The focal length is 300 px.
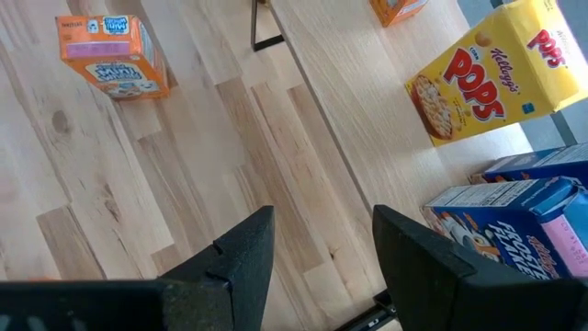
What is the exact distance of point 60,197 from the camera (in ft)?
1.204

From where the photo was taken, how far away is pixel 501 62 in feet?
0.658

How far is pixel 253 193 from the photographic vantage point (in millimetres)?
408

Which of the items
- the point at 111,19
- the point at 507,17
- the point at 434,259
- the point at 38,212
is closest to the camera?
the point at 434,259

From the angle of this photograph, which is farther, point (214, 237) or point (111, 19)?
point (214, 237)

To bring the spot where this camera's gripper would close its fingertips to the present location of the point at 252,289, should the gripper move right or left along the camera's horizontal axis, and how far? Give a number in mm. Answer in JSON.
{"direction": "left", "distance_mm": 23}

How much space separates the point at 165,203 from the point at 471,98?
0.361 meters

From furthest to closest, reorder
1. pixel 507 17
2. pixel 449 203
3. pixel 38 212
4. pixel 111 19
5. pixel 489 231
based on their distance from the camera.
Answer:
pixel 38 212, pixel 111 19, pixel 449 203, pixel 489 231, pixel 507 17

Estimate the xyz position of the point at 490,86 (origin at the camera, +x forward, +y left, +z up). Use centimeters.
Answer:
(21.5, -13.9, 5.8)

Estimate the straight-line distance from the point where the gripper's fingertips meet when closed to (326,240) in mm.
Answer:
321

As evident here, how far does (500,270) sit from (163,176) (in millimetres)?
397

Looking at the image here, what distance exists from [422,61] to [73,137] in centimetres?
43.0

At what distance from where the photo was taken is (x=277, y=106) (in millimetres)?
430

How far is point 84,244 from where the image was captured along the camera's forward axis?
1.197ft

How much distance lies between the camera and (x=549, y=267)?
178 millimetres

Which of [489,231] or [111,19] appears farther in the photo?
[111,19]

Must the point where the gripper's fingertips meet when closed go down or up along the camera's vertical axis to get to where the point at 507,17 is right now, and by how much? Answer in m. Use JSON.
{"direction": "up", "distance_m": 0.112}

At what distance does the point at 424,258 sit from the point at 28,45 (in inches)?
20.61

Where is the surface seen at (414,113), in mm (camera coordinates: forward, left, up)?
(301, -117, 53)

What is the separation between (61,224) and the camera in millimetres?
363

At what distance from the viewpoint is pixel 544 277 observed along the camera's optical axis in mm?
186

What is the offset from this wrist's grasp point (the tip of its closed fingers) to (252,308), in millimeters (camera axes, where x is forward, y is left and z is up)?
(-33, 23, -18)

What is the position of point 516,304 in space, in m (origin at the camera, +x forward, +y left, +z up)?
(0.043, -0.032, -0.020)

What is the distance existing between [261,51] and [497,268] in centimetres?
43.1

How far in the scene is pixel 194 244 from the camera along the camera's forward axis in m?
0.387

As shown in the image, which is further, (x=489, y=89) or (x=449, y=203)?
(x=449, y=203)

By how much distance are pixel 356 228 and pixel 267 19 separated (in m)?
0.334
